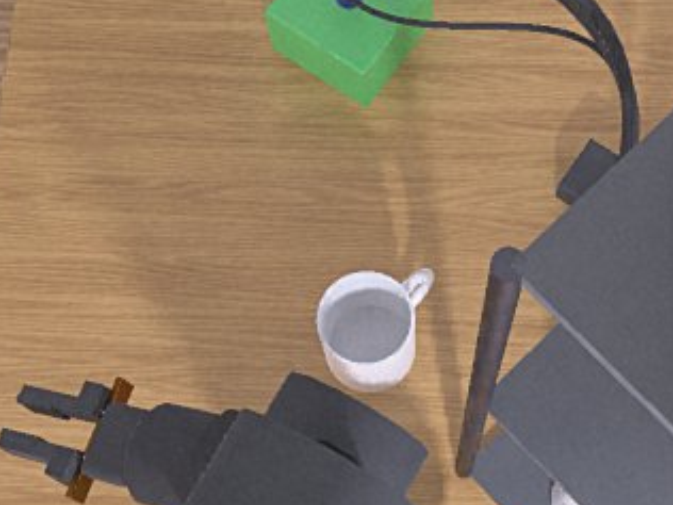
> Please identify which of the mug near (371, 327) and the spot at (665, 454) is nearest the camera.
the spot at (665, 454)
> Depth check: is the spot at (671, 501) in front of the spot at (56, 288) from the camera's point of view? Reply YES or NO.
YES
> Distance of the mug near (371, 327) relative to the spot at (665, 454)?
41.6 centimetres
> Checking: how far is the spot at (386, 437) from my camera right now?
84.2 centimetres
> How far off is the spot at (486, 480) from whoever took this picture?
117.6 centimetres
